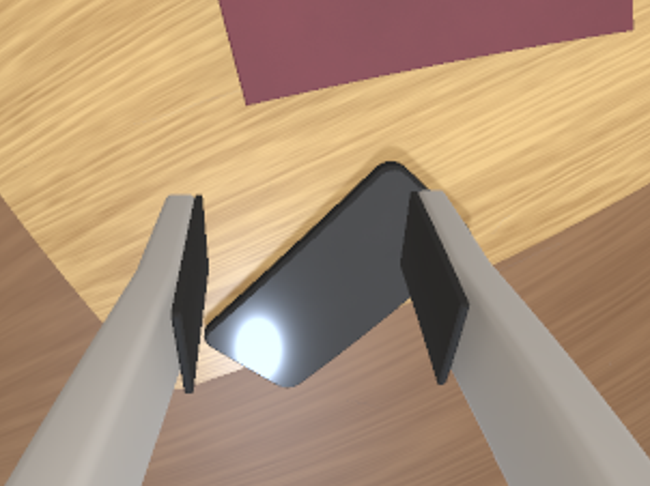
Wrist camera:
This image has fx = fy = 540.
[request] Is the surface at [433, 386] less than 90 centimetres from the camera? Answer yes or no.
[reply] Yes
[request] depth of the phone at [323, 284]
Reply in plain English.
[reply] It's 29.0 centimetres away.
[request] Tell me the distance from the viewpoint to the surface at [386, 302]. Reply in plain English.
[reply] It's 30.3 centimetres away.
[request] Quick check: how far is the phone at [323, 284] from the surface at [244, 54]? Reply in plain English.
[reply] Close to 13.9 centimetres.
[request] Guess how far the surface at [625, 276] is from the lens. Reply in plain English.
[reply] That's 33.7 centimetres.
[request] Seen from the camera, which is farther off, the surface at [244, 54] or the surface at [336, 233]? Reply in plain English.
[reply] My answer is the surface at [336, 233].
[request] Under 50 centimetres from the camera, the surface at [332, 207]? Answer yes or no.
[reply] Yes
